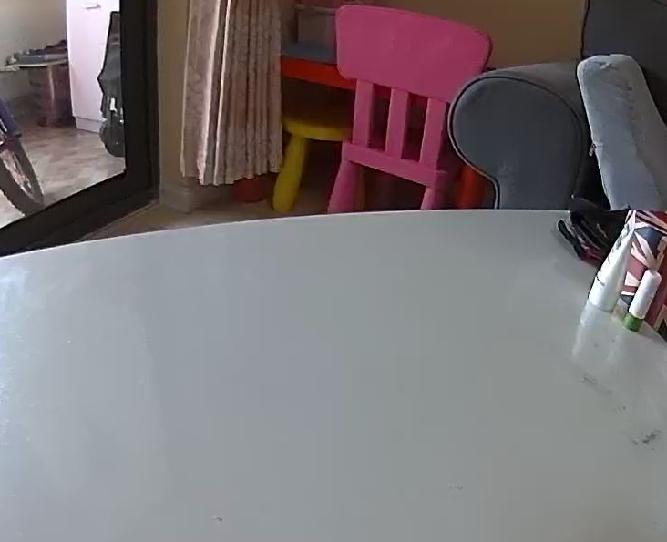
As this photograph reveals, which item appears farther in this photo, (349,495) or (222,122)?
(222,122)

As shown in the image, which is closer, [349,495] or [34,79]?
[349,495]

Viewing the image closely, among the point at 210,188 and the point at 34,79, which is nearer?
the point at 210,188

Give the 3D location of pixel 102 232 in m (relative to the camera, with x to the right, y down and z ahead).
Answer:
(-0.660, -0.135, 1.532)

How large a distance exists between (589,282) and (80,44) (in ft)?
7.314

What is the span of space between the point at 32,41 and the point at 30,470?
2676 mm

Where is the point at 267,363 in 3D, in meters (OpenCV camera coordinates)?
(-0.052, 0.072, 0.439)

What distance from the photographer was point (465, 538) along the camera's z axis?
1.023 feet

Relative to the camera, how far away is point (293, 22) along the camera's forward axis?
1676mm

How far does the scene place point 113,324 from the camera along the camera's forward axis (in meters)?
0.467

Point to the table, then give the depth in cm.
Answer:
(296, 425), 38.4 cm

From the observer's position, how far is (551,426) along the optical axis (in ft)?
1.323

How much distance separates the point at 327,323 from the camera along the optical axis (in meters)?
0.491

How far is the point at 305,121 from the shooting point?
155.5 centimetres

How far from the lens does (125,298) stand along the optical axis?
1.646ft

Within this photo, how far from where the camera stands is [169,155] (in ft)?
5.315

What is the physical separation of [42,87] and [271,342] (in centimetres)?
243.0

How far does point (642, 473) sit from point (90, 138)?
2.353 meters
